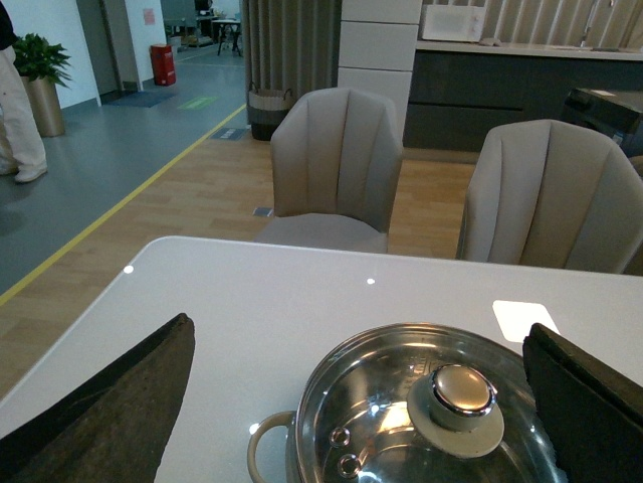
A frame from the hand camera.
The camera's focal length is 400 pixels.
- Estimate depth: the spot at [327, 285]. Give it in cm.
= 71.7
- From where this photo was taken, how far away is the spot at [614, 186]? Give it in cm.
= 104.3
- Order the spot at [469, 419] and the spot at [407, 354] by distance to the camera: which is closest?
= spot at [469, 419]
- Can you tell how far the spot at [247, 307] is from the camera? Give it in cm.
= 66.2
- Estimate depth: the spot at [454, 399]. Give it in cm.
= 27.6
